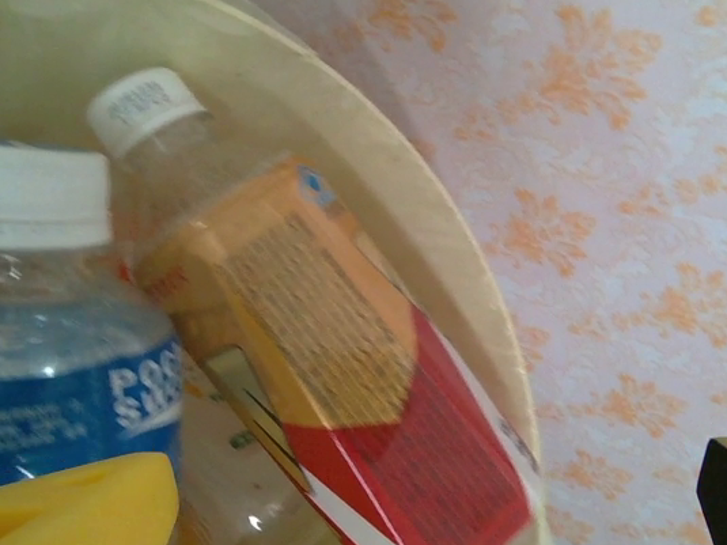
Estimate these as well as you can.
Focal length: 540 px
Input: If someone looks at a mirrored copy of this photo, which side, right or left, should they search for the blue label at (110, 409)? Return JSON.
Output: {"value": "right"}
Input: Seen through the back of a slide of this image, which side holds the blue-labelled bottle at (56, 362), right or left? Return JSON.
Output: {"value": "right"}
